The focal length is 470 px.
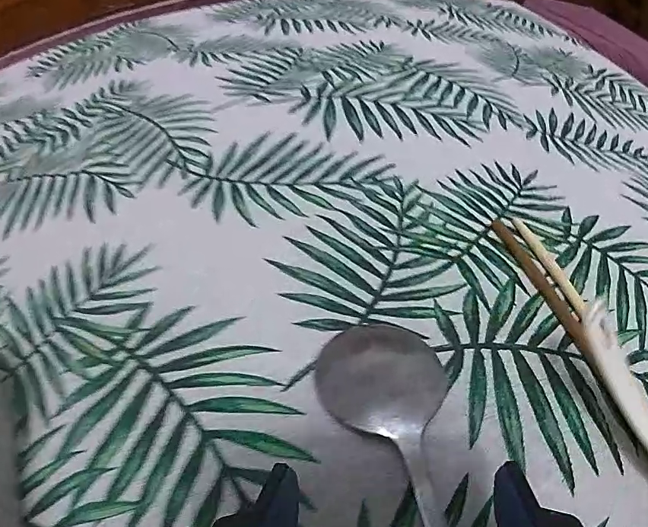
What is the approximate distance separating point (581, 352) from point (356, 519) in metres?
0.111

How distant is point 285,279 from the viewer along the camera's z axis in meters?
0.190

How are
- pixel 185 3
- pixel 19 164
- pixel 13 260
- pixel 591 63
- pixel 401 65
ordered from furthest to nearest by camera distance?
pixel 185 3
pixel 591 63
pixel 401 65
pixel 19 164
pixel 13 260

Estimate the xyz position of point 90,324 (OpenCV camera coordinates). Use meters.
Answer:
(-0.097, 0.020, 0.176)

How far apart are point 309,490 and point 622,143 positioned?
0.318 m

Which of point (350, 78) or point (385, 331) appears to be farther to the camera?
point (350, 78)

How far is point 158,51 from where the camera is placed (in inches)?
15.28

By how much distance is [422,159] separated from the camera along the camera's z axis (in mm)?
250

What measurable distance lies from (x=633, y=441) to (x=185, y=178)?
241mm

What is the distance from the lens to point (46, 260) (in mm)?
204

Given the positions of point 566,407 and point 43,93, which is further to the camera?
point 43,93

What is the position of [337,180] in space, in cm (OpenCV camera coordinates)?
(0.6, -4.3, 23.6)

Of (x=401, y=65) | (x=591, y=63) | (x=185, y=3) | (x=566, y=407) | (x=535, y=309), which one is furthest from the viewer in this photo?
(x=185, y=3)

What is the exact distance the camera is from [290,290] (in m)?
0.186

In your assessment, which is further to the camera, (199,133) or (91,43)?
(91,43)

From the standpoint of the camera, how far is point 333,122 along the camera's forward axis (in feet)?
0.907

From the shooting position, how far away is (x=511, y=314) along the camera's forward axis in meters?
0.178

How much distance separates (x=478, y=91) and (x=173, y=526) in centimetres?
32.7

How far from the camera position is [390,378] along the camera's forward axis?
0.157 metres

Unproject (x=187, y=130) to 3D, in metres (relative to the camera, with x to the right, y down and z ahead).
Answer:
(-0.086, -0.084, 0.276)

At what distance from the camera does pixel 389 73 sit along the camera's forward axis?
0.335m

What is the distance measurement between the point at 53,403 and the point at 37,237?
0.105m

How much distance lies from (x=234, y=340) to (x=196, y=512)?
0.064 m
